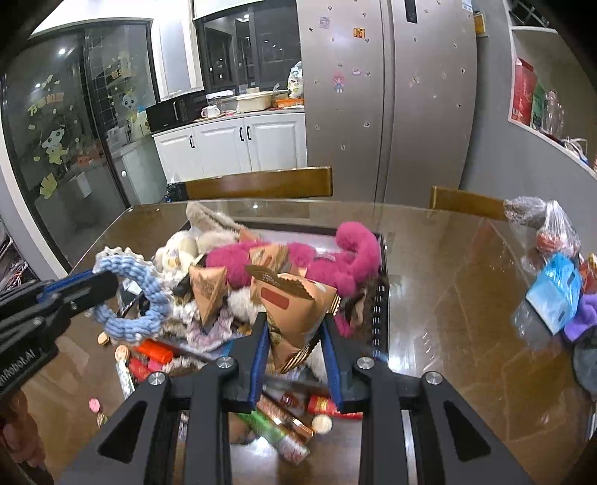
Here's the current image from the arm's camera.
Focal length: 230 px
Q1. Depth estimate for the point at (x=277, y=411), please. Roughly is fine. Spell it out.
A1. seven inches

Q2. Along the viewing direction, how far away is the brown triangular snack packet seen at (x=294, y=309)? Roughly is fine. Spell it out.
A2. four inches

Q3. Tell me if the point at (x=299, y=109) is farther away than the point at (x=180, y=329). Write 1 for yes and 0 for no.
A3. 1

